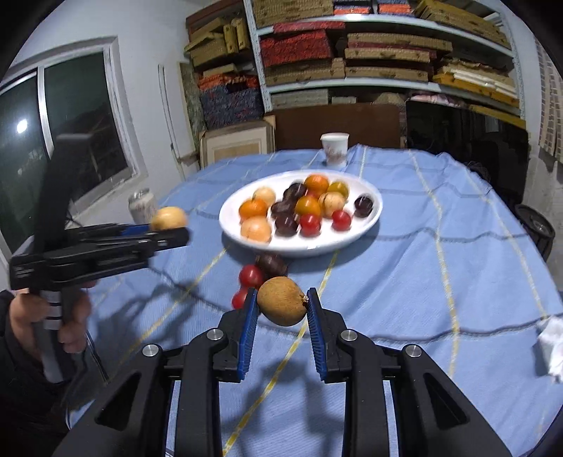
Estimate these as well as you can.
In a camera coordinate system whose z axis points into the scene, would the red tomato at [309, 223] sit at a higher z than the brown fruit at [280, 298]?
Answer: Yes.
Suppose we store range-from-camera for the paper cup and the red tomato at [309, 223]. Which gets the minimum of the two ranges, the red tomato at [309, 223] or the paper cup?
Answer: The red tomato.
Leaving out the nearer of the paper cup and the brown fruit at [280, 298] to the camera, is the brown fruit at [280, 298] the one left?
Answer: No.
